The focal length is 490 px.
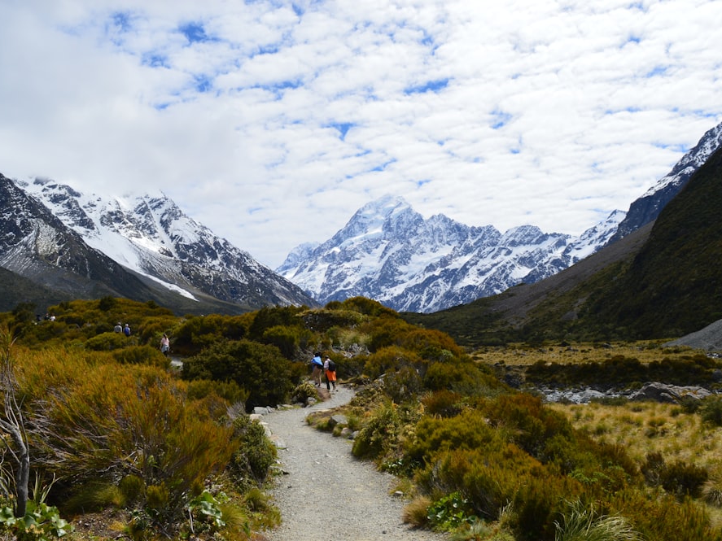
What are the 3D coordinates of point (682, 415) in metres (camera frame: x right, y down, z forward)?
(11.04, 4.99, 17.13)

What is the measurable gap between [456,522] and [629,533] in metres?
2.33

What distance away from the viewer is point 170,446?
6.31m

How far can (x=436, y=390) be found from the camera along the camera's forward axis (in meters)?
16.3

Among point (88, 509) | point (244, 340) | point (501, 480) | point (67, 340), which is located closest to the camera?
point (88, 509)

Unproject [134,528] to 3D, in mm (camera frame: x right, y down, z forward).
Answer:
(-2614, 2980, 5559)

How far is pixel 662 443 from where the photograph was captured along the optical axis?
46.4ft

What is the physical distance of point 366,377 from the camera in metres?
21.1

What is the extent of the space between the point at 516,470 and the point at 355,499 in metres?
3.04

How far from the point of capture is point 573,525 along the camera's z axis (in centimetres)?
591

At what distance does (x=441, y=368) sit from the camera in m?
17.0

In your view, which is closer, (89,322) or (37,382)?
(37,382)

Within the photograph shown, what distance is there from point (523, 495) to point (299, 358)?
61.9 ft

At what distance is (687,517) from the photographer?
240 inches

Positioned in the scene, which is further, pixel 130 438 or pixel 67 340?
pixel 67 340

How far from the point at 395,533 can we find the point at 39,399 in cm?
573

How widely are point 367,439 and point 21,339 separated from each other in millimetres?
25438

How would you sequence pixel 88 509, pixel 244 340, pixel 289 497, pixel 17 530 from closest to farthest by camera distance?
pixel 17 530 → pixel 88 509 → pixel 289 497 → pixel 244 340

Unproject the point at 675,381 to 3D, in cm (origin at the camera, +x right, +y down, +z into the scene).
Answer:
(1993, 705, 3165)

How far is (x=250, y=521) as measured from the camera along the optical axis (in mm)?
6961

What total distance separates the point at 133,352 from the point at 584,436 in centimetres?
1536

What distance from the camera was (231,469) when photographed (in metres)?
8.78

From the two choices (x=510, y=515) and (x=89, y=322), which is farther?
(x=89, y=322)
